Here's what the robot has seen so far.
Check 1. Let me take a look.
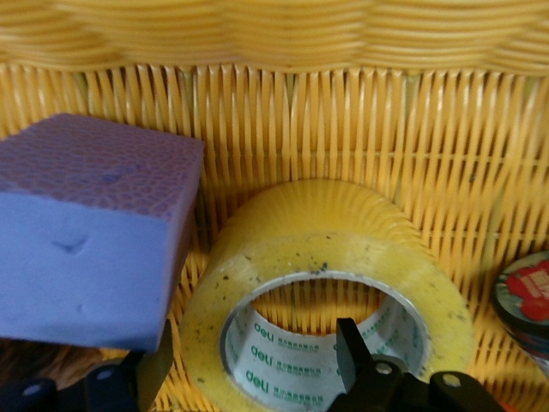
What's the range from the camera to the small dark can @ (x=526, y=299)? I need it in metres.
0.140 m.

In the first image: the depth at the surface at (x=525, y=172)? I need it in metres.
0.134 m.

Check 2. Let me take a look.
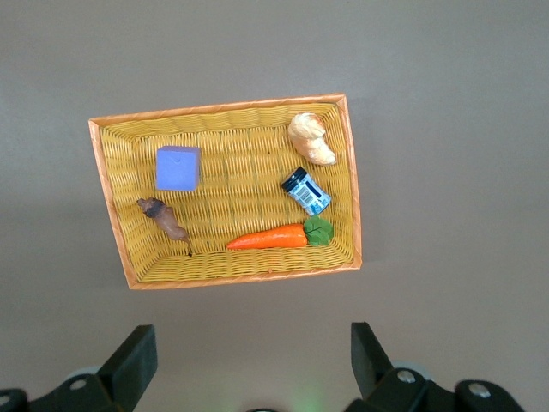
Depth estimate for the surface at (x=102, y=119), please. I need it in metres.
0.483 m.

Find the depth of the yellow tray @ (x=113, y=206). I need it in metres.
0.515 m.

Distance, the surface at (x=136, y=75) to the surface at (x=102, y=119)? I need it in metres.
0.114 m.

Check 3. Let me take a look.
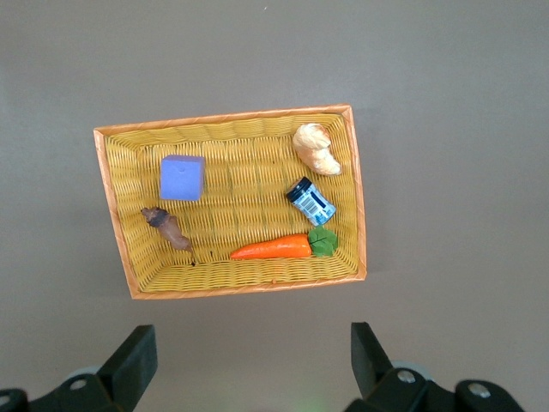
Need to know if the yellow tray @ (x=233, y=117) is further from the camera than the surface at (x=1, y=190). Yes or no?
No.

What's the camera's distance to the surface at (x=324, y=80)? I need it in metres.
0.547 m.

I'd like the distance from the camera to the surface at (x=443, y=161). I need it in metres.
0.571 m.

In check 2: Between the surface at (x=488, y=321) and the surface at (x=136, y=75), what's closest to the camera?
The surface at (x=136, y=75).

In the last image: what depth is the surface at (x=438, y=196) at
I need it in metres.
0.582 m.

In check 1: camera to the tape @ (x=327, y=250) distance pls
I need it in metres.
0.106 m.

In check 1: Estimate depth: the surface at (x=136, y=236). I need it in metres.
0.090 m.

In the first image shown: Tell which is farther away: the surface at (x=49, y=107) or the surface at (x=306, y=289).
The surface at (x=306, y=289).

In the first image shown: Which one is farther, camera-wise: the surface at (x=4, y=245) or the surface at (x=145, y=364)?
The surface at (x=145, y=364).

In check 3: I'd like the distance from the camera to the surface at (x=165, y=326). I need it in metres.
0.624 m.

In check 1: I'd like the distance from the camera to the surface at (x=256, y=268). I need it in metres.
0.110 m.

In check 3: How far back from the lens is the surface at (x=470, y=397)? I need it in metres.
0.092 m.

